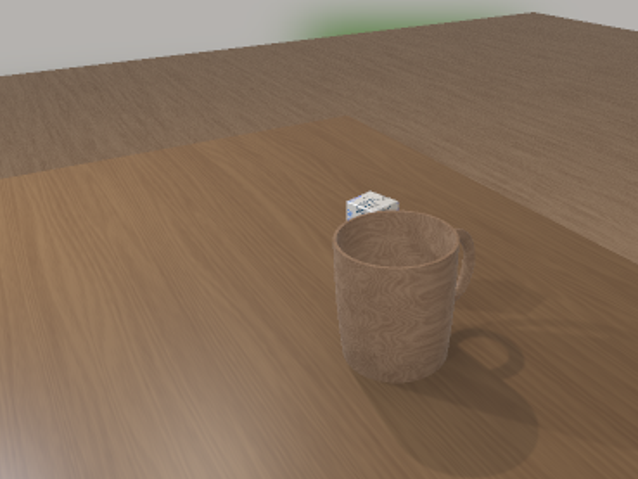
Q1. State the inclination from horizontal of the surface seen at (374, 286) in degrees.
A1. ~89 deg

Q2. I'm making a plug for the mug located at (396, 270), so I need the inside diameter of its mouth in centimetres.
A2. ~8.9 cm

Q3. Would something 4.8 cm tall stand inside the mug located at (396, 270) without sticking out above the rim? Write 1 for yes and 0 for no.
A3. 1

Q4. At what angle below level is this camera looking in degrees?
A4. ~28 deg

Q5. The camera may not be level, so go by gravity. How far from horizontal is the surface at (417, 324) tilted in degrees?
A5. ~87 deg

